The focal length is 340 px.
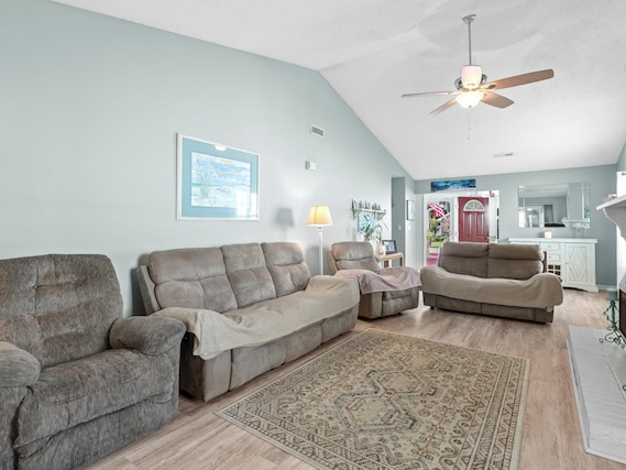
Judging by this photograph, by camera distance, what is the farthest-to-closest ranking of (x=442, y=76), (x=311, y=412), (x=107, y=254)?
(x=442, y=76), (x=107, y=254), (x=311, y=412)

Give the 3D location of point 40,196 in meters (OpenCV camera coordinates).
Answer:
(-1.79, -0.25, 2.26)

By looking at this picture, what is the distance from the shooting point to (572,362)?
264 centimetres

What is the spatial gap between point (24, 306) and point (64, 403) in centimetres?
75

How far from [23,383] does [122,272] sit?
4.17ft

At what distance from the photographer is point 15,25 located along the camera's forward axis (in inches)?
85.4

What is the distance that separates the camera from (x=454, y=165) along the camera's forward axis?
6.78 m

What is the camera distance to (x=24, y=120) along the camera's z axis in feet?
7.20

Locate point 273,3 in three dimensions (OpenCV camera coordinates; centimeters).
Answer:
(-31, -183, 268)

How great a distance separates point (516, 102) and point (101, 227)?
5053 mm

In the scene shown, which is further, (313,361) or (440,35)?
(440,35)

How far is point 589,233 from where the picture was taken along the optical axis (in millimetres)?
6139

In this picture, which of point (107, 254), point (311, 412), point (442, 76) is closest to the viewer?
point (311, 412)

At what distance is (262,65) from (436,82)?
2238 millimetres

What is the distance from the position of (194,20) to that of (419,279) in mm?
3794

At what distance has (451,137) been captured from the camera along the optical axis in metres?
5.66

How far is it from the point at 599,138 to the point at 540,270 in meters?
2.66

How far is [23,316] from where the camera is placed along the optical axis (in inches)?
75.8

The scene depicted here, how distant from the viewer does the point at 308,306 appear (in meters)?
2.94

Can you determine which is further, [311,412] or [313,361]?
[313,361]

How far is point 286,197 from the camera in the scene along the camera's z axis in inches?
167

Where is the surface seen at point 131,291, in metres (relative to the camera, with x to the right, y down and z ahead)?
(-1.45, 0.45, 2.73)

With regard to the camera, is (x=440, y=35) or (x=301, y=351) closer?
(x=301, y=351)
